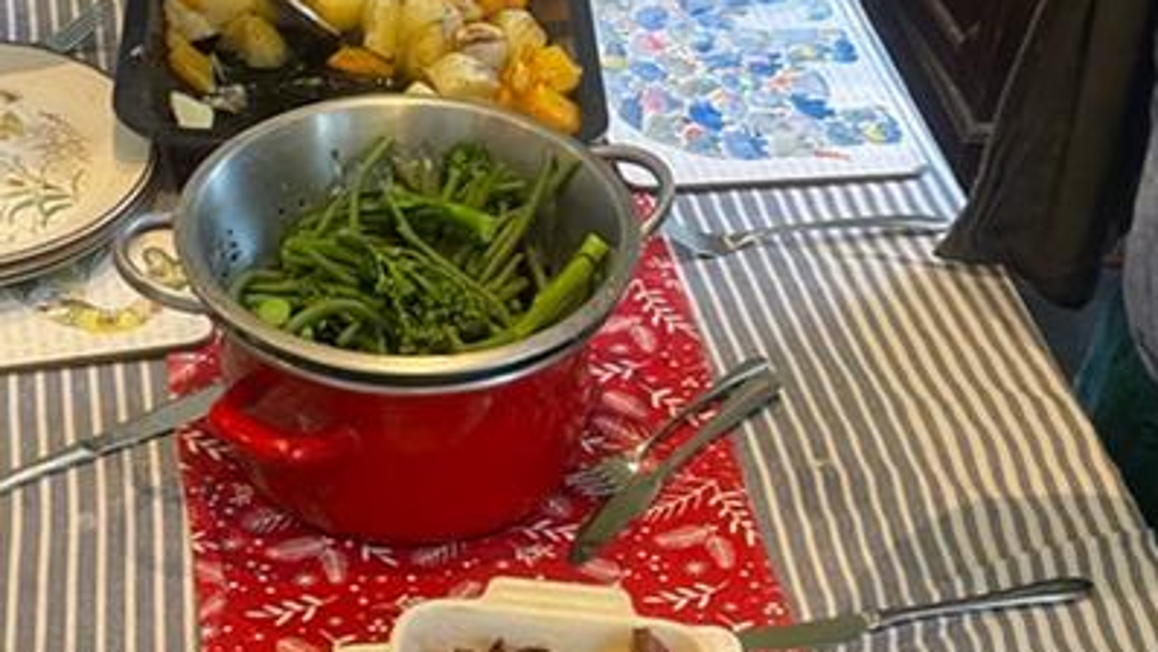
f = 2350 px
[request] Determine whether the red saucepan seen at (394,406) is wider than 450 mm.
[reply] no
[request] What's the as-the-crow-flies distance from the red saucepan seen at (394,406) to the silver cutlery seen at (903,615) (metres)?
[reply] about 0.277 m
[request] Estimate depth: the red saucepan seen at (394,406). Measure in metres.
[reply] about 1.128 m
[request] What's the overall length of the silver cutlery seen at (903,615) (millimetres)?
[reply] about 176 mm
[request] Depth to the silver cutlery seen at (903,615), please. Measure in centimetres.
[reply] about 118.3 cm
